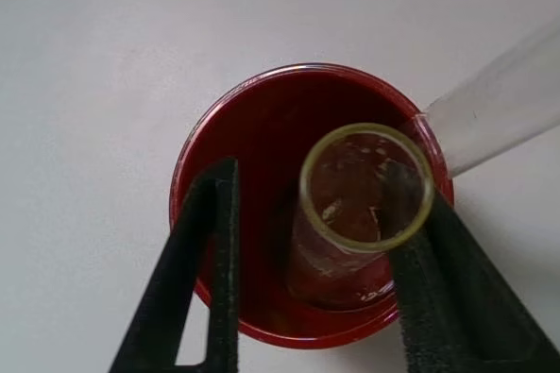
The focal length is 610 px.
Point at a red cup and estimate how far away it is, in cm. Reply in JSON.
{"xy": [262, 127], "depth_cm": 19.7}
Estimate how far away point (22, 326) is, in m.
0.29
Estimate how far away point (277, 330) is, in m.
0.17
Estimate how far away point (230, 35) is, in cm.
29.1
